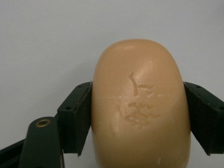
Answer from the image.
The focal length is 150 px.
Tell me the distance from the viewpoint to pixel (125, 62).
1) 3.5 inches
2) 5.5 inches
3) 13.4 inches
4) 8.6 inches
1) 3.5 inches
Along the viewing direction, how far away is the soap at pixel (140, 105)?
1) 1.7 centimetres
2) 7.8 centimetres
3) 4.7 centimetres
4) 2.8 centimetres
2) 7.8 centimetres
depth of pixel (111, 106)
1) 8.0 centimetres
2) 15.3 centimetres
1) 8.0 centimetres
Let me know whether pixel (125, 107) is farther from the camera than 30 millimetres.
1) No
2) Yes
2) Yes
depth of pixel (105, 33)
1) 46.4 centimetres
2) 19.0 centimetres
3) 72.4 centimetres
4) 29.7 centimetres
2) 19.0 centimetres
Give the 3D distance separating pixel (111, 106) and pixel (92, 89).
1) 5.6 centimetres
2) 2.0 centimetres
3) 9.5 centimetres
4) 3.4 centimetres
2) 2.0 centimetres
